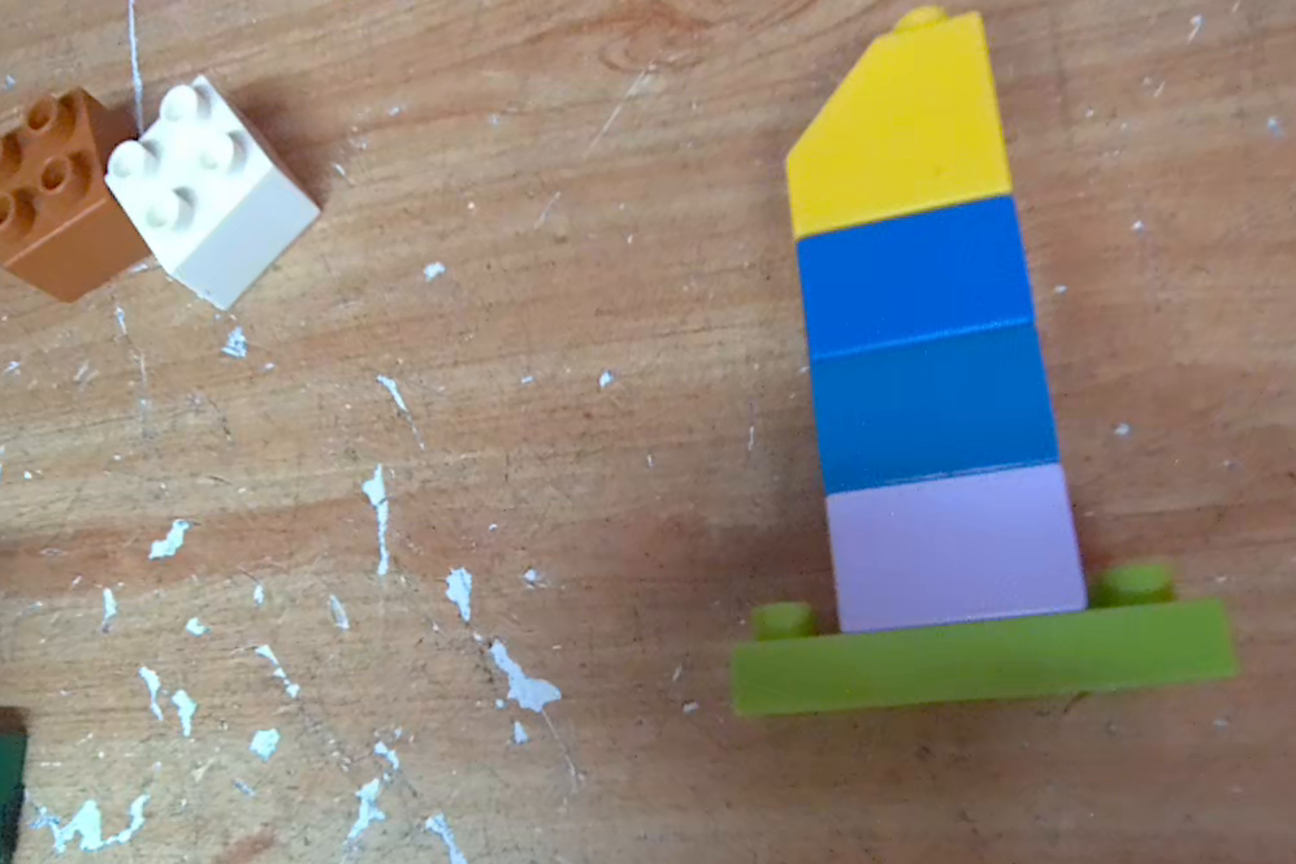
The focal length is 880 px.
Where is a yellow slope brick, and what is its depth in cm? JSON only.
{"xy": [896, 150], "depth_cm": 13.6}
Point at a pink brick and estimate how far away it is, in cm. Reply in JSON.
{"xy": [948, 550], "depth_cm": 12.3}
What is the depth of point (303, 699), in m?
0.182
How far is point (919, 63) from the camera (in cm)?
13.7
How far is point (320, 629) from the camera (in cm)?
18.4
